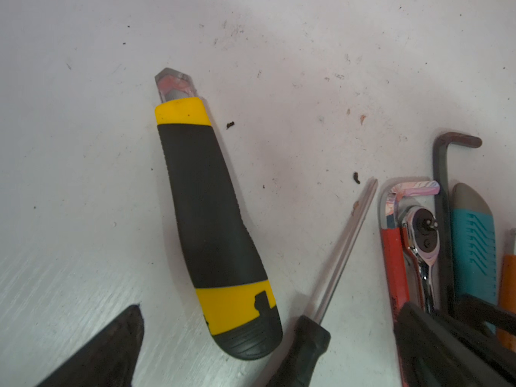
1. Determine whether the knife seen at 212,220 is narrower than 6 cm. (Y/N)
Y
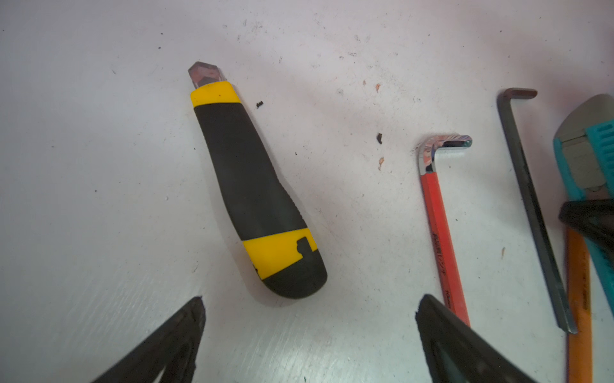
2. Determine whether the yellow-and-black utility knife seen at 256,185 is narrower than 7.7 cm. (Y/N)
Y
